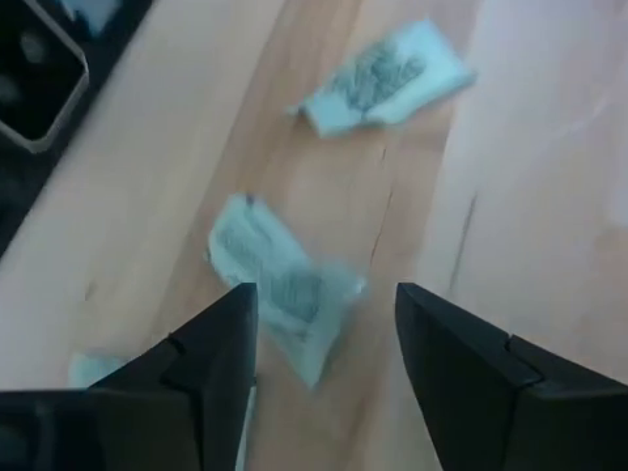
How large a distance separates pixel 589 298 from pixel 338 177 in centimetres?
7.7

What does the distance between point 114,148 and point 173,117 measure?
2.6cm

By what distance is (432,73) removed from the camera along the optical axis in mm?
147

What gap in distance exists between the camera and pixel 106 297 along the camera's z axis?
13.6 cm

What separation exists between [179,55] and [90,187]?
0.07 m

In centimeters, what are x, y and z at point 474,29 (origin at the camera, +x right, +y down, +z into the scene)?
(5.7, -7.4, 15.4)

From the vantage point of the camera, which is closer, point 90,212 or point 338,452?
point 338,452

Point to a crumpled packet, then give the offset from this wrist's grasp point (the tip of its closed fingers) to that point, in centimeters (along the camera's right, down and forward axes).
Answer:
(287, 291), offset (-1.4, -0.2, 1.3)

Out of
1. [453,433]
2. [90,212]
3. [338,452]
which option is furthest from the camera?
[90,212]

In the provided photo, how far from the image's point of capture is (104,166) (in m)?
0.16

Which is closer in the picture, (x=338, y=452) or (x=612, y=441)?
(x=612, y=441)

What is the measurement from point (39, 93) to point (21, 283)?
0.07 m

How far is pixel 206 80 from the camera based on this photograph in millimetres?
167

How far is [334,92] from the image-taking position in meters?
0.15

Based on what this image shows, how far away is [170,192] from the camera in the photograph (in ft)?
0.49

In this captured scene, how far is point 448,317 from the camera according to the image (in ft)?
0.29

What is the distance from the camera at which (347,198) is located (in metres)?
0.14

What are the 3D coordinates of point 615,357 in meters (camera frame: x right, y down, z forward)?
(0.073, 0.030, 0.105)
